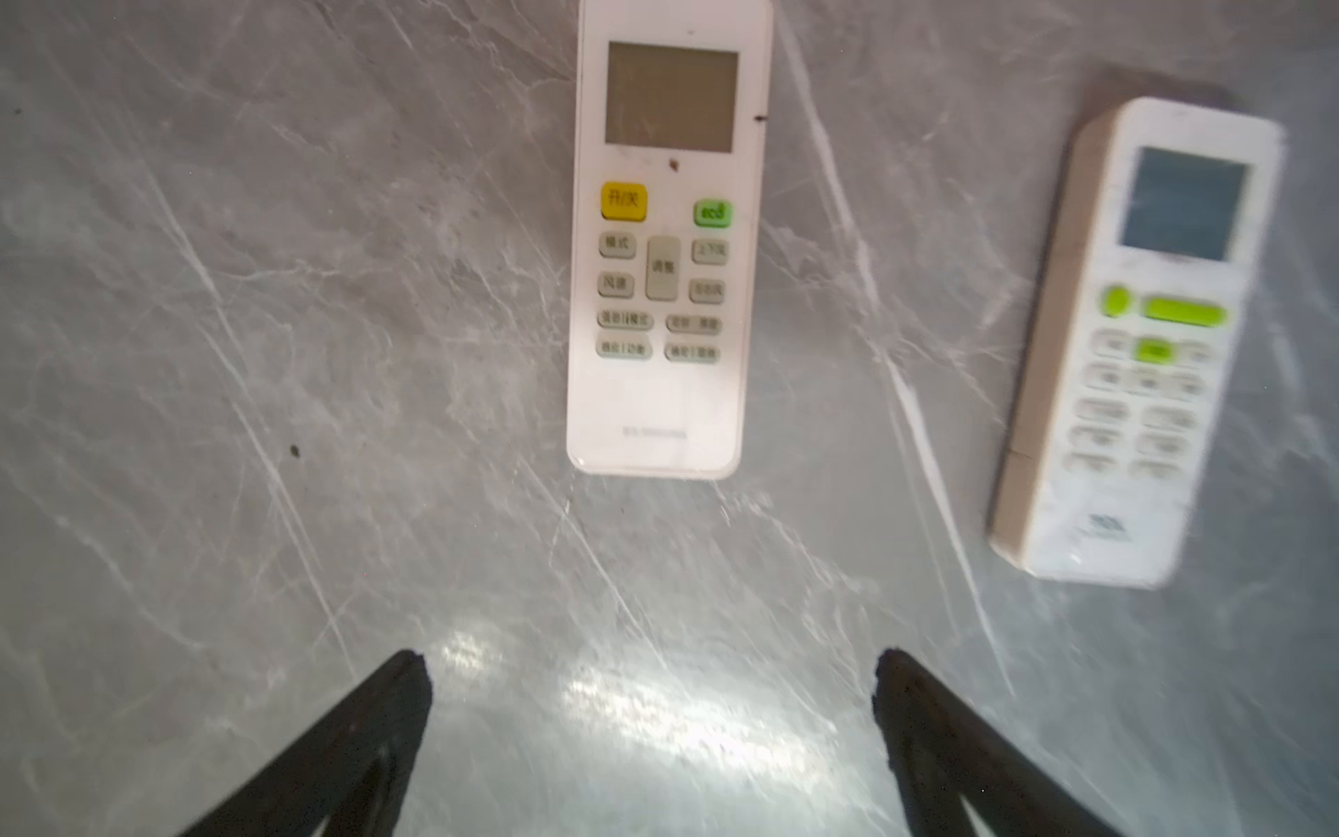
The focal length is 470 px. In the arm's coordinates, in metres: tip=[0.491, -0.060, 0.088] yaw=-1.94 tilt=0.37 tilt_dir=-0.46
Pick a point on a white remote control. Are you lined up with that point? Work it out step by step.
White remote control: pixel (1174, 169)
Going straight down, the gripper lands at: (641, 543)
Offset right in the image ≈ 0.157 m
Offset up in the image ≈ 0.111 m
Image right, in the arm's axes = (cos(yaw), sin(yaw)) = (cos(-1.94), sin(-1.94)) = (-0.361, -0.933)
Image up, in the arm's axes = (-sin(yaw), cos(yaw)) = (0.933, -0.361)
Move = offset right × image right + offset up × image up = 0.157 × (-0.361, -0.933) + 0.111 × (0.933, -0.361) = (0.047, -0.187) m
Goal = tip + move = (0.491, -0.060) + (0.047, -0.187) = (0.538, -0.247) m
Length of the move = √(0.047² + (-0.187)²) = 0.193 m
Lined up (within 0.02 m)? 0.193 ≥ 0.02, so no
